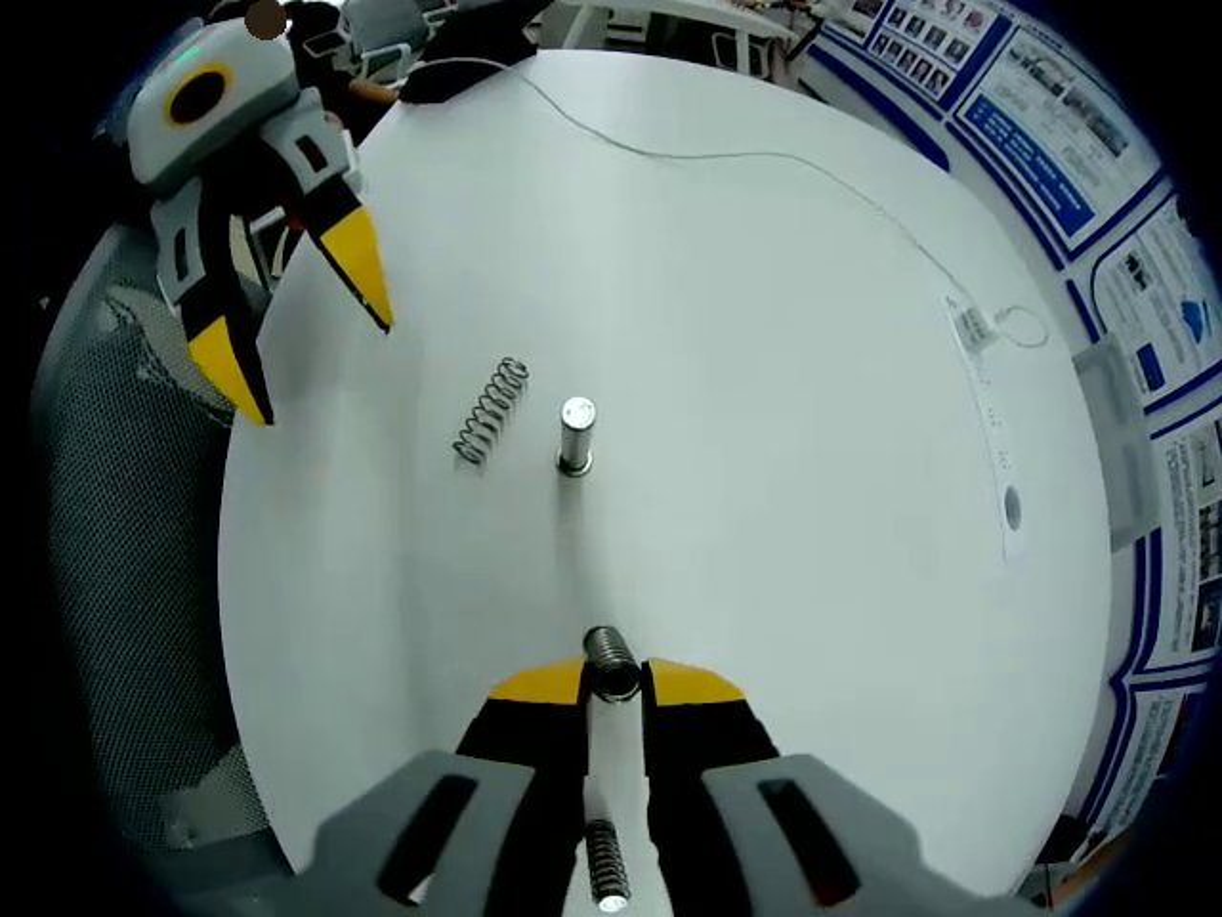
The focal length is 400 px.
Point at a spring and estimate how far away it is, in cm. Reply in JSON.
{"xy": [489, 411], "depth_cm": 18.1}
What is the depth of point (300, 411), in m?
0.17
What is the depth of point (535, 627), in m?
0.17
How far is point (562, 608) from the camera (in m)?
0.17
